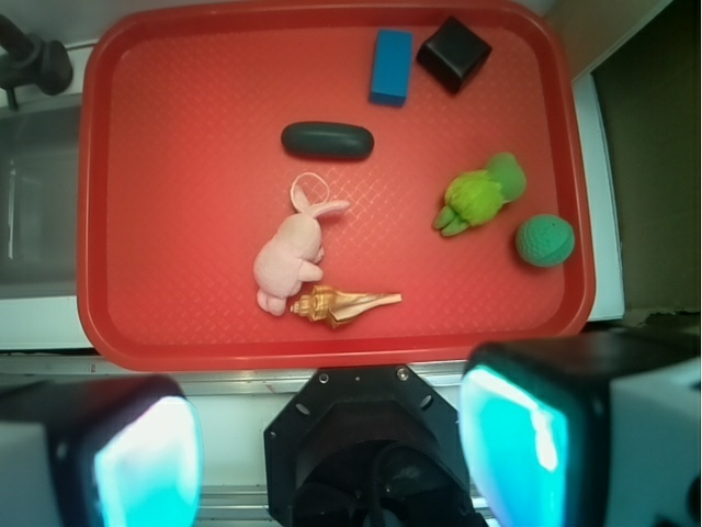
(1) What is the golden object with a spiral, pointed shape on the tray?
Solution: A seashell
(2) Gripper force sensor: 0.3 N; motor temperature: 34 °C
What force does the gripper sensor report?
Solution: 0.3 N
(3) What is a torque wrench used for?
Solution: It is used to tighten a bolt or nut to a specific torque.
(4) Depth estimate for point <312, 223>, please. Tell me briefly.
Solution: Its depth is about 26.3 cm.
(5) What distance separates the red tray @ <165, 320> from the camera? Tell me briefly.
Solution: 28.5 cm.
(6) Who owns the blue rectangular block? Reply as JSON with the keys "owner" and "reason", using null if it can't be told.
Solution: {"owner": null, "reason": "The photo doesn't show who owns the block."}
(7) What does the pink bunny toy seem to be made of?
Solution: Soft, fuzzy fabric
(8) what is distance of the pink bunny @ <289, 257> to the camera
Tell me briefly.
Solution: Around 25.7 cm.
